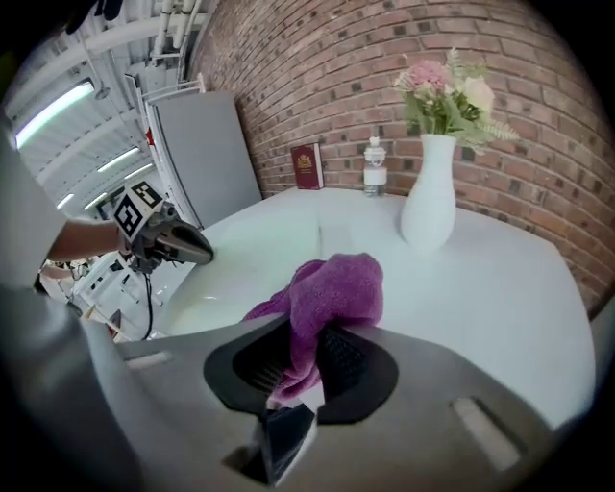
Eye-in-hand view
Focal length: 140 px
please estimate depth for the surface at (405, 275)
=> 205 mm
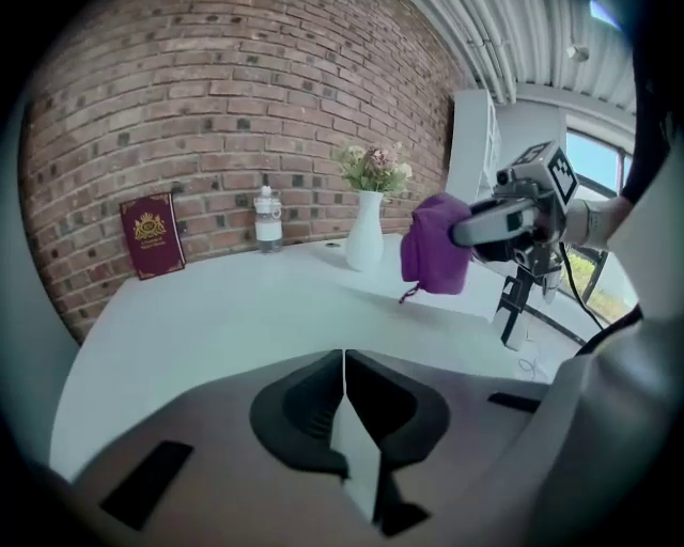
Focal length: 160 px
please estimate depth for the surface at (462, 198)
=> 959 mm
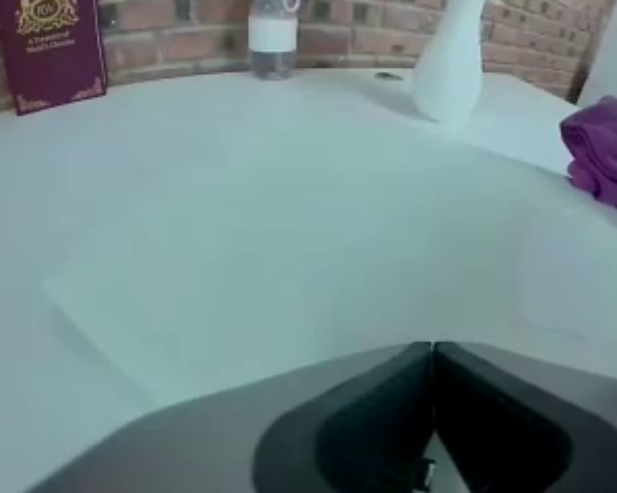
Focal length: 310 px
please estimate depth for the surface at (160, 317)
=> 201 mm
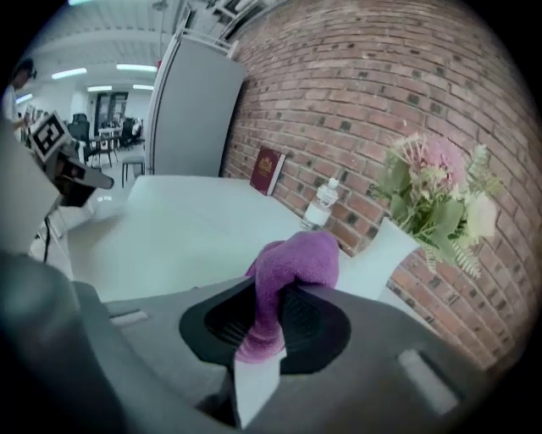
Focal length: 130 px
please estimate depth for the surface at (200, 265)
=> 219 mm
